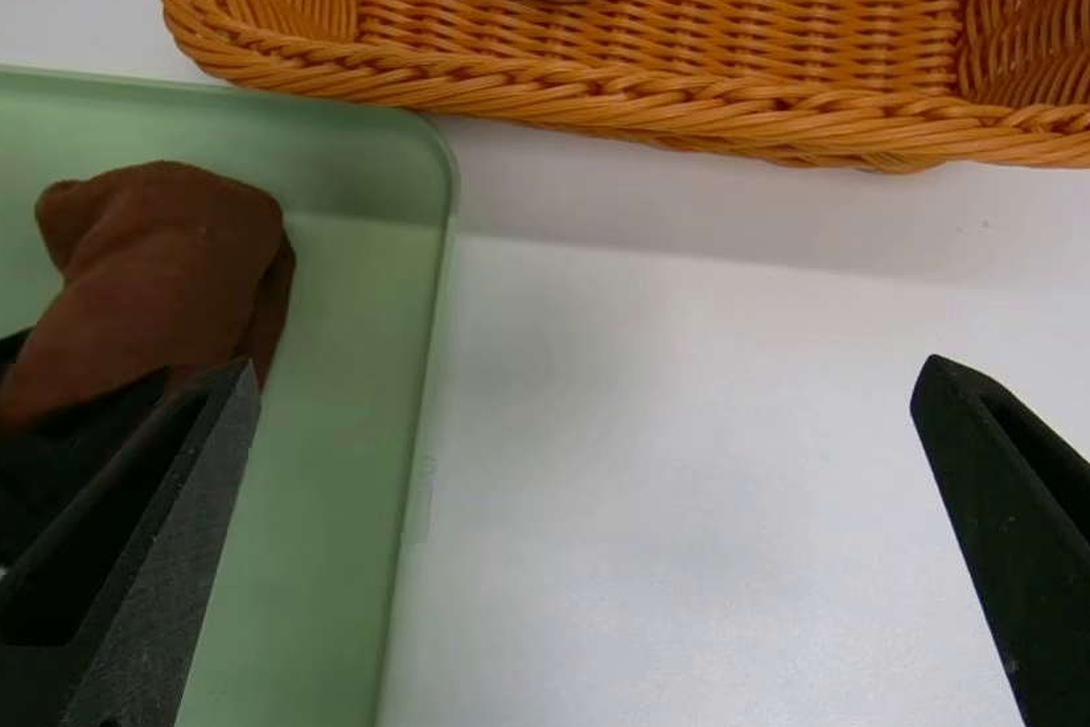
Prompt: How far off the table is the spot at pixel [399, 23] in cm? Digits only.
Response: 1.7

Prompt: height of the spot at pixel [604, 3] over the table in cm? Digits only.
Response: 1.7

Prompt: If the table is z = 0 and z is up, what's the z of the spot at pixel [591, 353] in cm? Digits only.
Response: 0.0

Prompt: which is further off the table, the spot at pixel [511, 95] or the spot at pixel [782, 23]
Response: spot at pixel [511, 95]

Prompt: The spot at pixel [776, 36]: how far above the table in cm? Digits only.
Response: 1.5

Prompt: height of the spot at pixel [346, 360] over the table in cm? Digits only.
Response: 0.0

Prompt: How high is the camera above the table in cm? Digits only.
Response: 30.8

